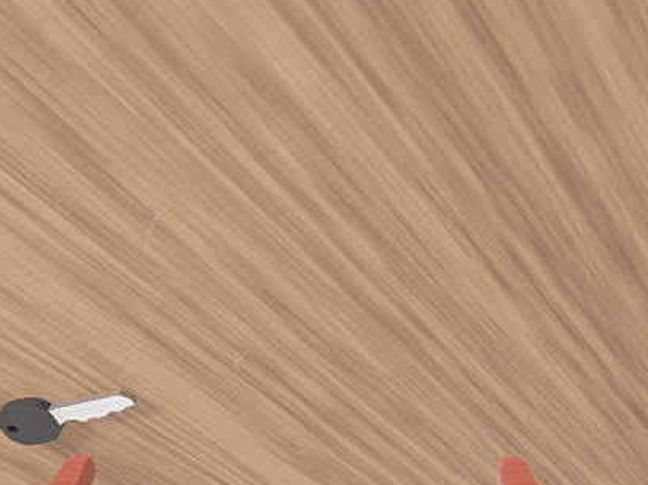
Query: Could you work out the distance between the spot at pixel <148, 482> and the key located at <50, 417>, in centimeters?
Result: 5.0 cm
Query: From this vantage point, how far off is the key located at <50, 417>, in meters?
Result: 0.207 m
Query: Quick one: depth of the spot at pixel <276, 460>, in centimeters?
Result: 23.0 cm
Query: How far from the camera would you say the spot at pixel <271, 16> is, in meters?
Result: 0.139 m
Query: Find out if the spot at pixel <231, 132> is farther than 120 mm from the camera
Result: yes
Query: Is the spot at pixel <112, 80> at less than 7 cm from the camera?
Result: no
